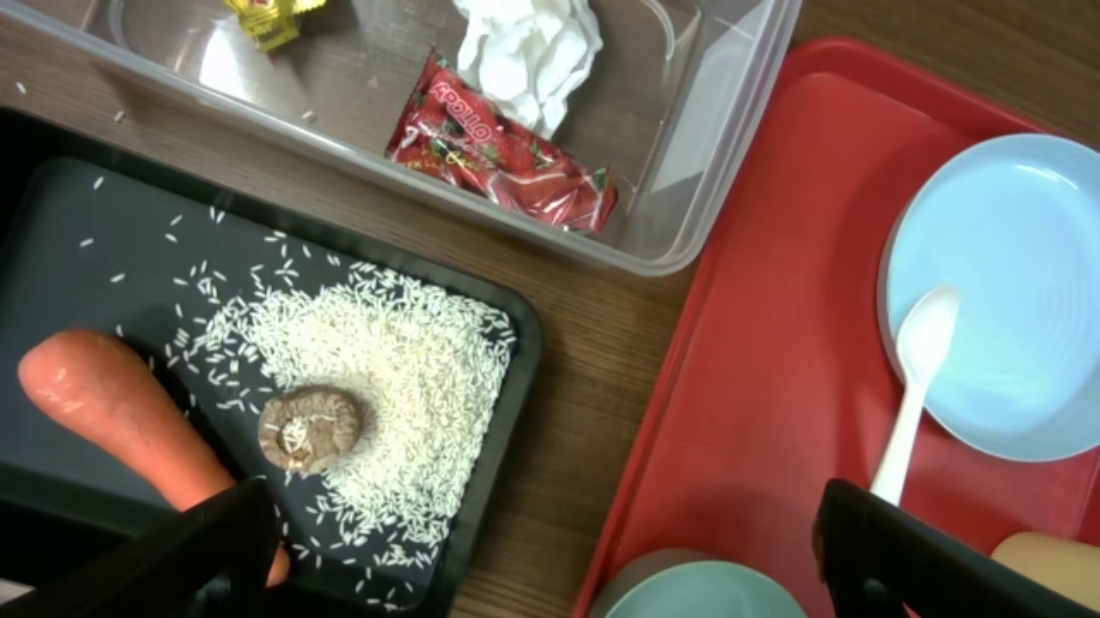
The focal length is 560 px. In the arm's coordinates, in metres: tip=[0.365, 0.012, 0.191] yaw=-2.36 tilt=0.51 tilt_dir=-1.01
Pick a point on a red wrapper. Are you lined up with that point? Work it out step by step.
Red wrapper: pixel (507, 141)
Spot straight below the gripper: (503, 390)
Offset right in the image ≈ 0.000 m
Offset up in the image ≈ 0.120 m
Image right, in the arm's axes = (cos(yaw), sin(yaw)) = (cos(-2.36), sin(-2.36)) = (-0.710, -0.704)
Image up, in the arm's axes = (-sin(yaw), cos(yaw)) = (0.704, -0.710)
Move = offset right × image right + offset up × image up = 0.000 × (-0.710, -0.704) + 0.120 × (0.704, -0.710) = (0.084, -0.085) m
Target = tip + move = (0.365, 0.012) + (0.084, -0.085) = (0.449, -0.073) m
Length of the move = √(0.084² + (-0.085)²) = 0.120 m
Lined up (within 0.02 m)? 0.120 ≥ 0.02, so no
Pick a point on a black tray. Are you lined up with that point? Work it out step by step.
Black tray: pixel (69, 224)
Spot straight below the gripper: (503, 390)
Offset right in the image ≈ -0.212 m
Offset up in the image ≈ 0.081 m
Image right, in the arm's axes = (cos(yaw), sin(yaw)) = (cos(-2.36), sin(-2.36)) = (-0.710, -0.704)
Image up, in the arm's axes = (-sin(yaw), cos(yaw)) = (0.704, -0.710)
Move = offset right × image right + offset up × image up = -0.212 × (-0.710, -0.704) + 0.081 × (0.704, -0.710) = (0.208, 0.092) m
Target = tip + move = (0.365, 0.012) + (0.208, 0.092) = (0.573, 0.104) m
Length of the move = √(0.208² + 0.092²) = 0.227 m
Lined up (within 0.02 m)? 0.227 ≥ 0.02, so no
